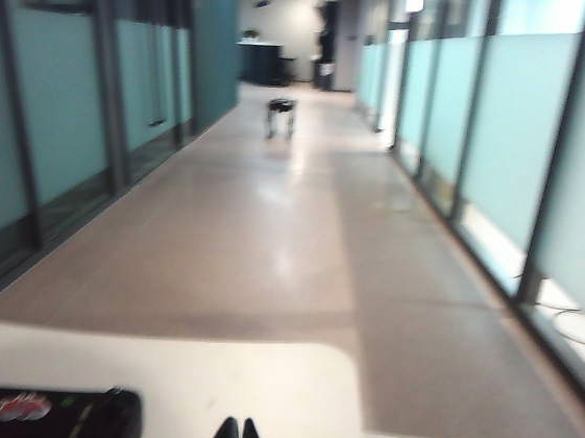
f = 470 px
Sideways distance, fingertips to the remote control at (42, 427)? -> Left: 210 millimetres.
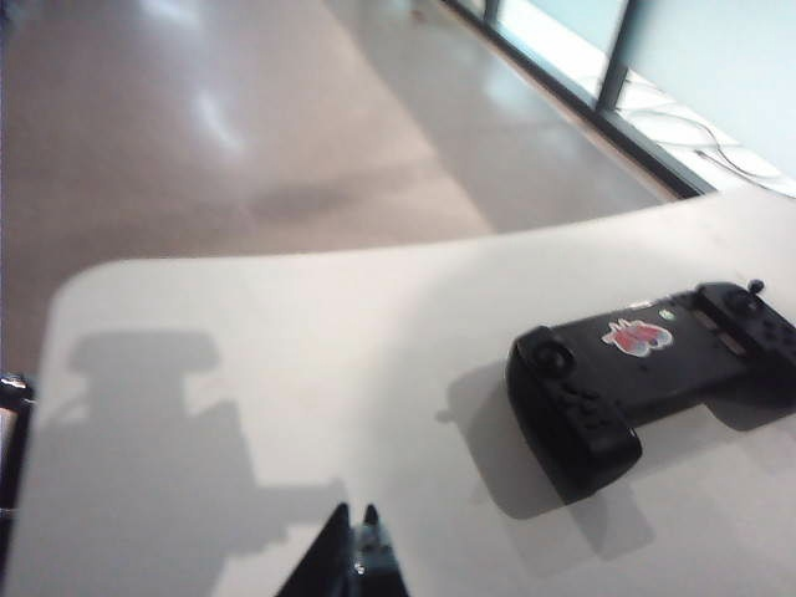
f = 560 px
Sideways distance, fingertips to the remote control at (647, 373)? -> Right: 167 millimetres.
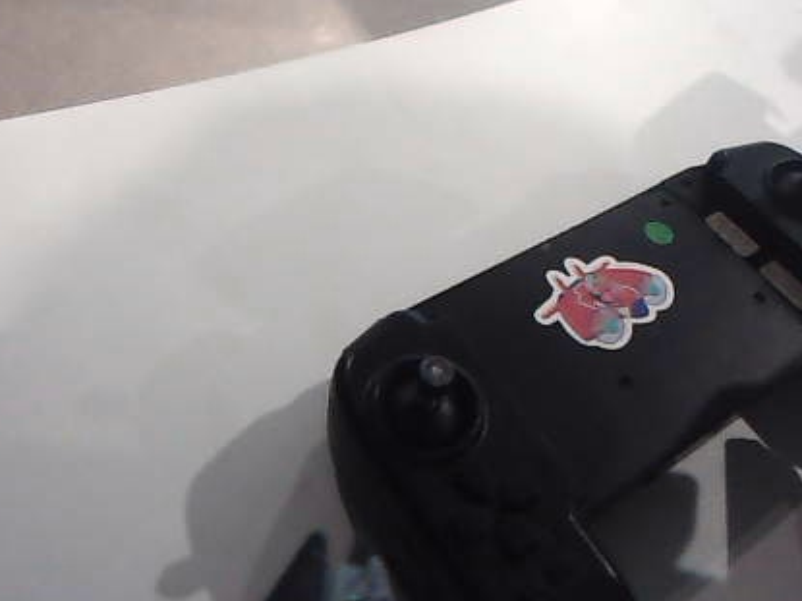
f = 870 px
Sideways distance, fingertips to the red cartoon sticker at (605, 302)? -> Right: 68 millimetres.
